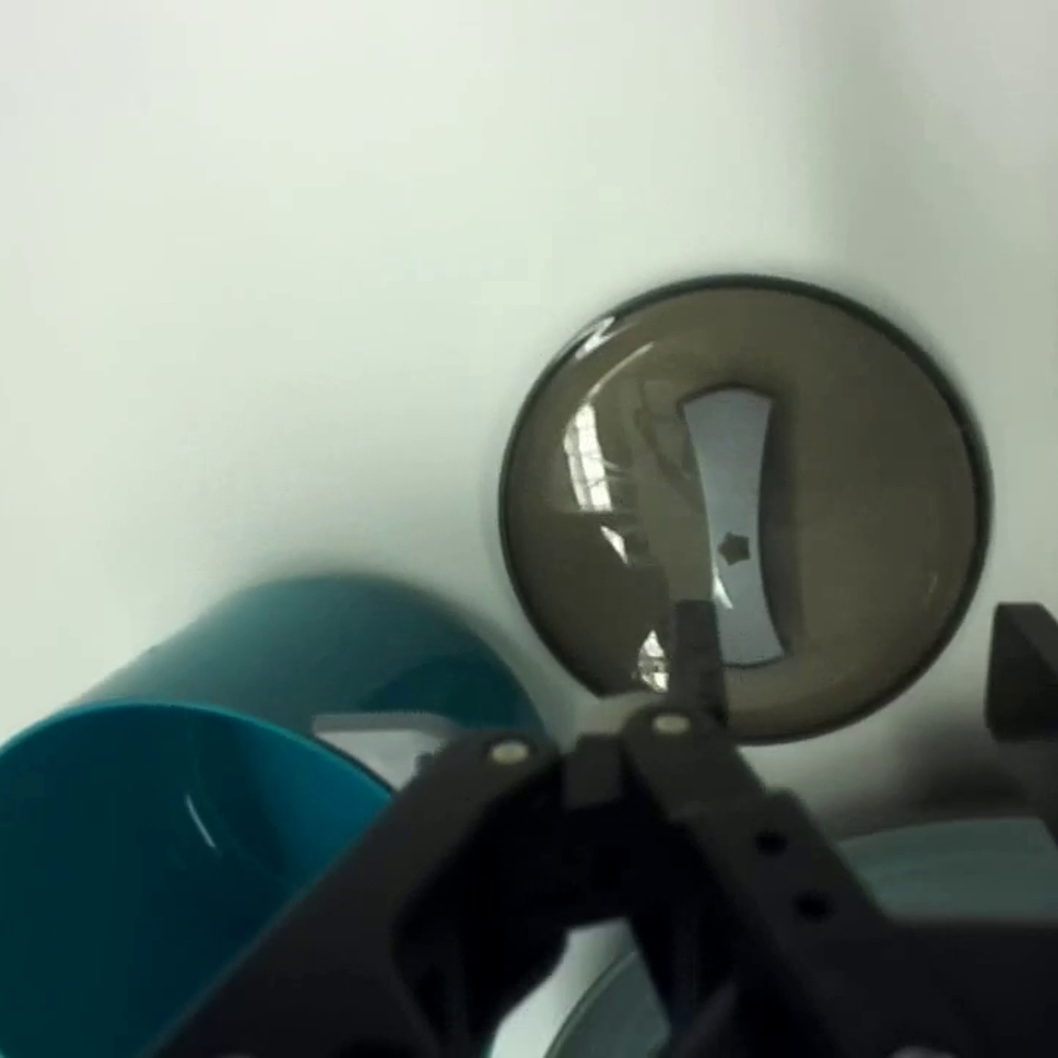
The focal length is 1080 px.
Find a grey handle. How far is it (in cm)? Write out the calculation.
Pixel: (727, 415)
Opposite edges: (726, 389), (739, 665)
Size in the image = sqrt((739 - 726)^2 + (665 - 389)^2) = 276 px
Real size: about 6.5 cm
Distance = focal length * real size / size in the image = 1080 * 6.5 / 276 = 25.4 cm
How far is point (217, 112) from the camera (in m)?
0.240
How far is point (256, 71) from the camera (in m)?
0.236
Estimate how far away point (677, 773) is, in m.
0.115
